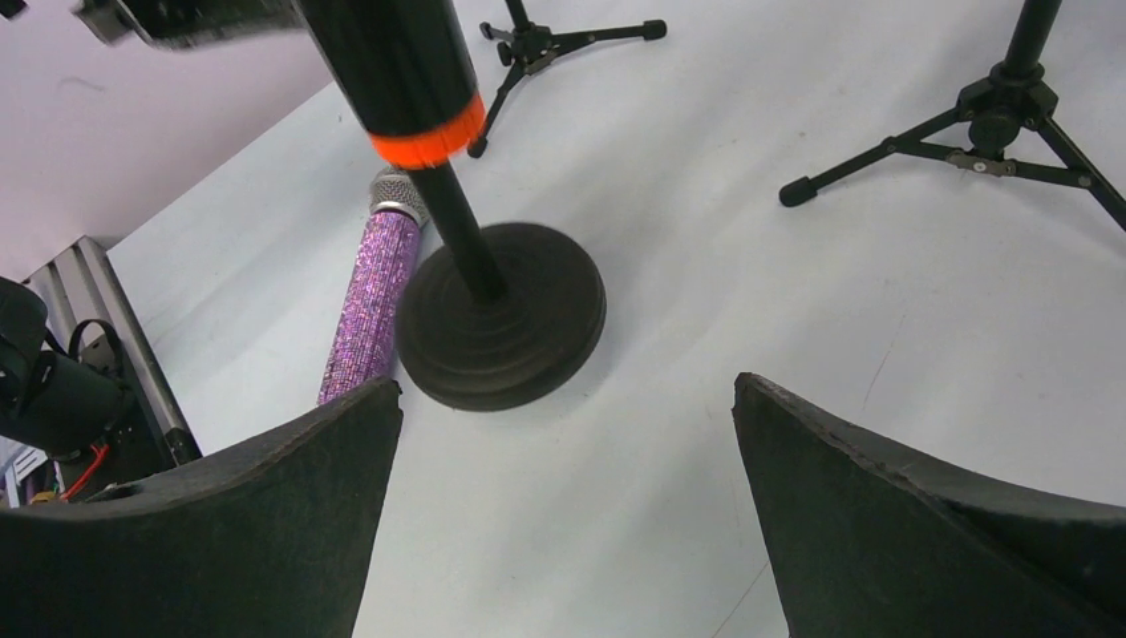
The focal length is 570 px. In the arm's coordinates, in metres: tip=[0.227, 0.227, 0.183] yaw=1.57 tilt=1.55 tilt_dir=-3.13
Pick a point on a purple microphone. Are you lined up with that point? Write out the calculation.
Purple microphone: at (361, 358)
Where the gripper would land, going straight down: (669, 560)
Offset right in the image: about -0.177 m
Offset up in the image: about 0.128 m
Image right, in the arm's axes = (cos(yaw), sin(yaw)) = (cos(1.57), sin(1.57)) = (0.001, 1.000)
Image up, in the arm's axes = (-sin(yaw), cos(yaw)) = (-1.000, 0.001)
Move = offset right * image right + offset up * image up = -0.177 * (0.001, 1.000) + 0.128 * (-1.000, 0.001) = (-0.128, -0.177) m
Target = tip + move = (0.227, 0.227) + (-0.128, -0.177) = (0.099, 0.050) m
Distance to move = sqrt((-0.128)^2 + (-0.177)^2) = 0.218 m
Lined up (within 0.02 m)? 0.218 >= 0.02, so no
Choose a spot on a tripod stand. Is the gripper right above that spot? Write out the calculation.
Tripod stand: at (1007, 103)
Where the gripper would land, going straight down: (669, 560)
Offset right in the image: about 0.208 m
Offset up in the image: about 0.191 m
Image right, in the arm's axes = (cos(yaw), sin(yaw)) = (cos(1.57), sin(1.57)) = (0.001, 1.000)
Image up, in the arm's axes = (-sin(yaw), cos(yaw)) = (-1.000, 0.001)
Move = offset right * image right + offset up * image up = 0.208 * (0.001, 1.000) + 0.191 * (-1.000, 0.001) = (-0.191, 0.208) m
Target = tip + move = (0.227, 0.227) + (-0.191, 0.208) = (0.036, 0.435) m
Distance to move = sqrt((-0.191)^2 + 0.208^2) = 0.282 m
Lined up (within 0.02 m)? 0.282 >= 0.02, so no
